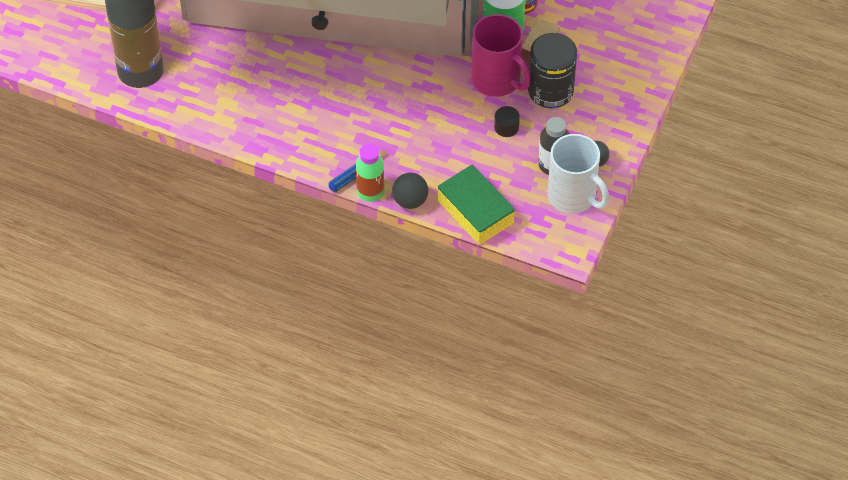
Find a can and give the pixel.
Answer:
[552, 70]

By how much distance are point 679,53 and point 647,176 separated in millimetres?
742

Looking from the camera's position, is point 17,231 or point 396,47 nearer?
point 396,47

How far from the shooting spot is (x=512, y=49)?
12.249 ft

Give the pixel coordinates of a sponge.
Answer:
(475, 204)

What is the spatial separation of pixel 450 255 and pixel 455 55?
2.350 ft

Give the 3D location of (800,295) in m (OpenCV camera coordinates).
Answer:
(0.708, 0.104, 4.441)

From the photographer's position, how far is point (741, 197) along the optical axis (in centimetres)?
456.5

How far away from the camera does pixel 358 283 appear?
4.455 meters

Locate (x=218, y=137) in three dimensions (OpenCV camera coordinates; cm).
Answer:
(-32.9, -16.4, 377.8)

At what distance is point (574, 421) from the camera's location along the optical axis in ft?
14.077

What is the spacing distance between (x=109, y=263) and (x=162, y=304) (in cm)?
14.0

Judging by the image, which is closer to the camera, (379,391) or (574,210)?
(574,210)

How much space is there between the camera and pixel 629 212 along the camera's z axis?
454.5 centimetres

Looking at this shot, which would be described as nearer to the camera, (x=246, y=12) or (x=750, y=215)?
(x=246, y=12)

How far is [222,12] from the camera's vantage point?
3.859 meters

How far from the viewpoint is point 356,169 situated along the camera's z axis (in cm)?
366.1

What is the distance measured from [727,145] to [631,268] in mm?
352

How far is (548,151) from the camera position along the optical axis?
3.687 meters
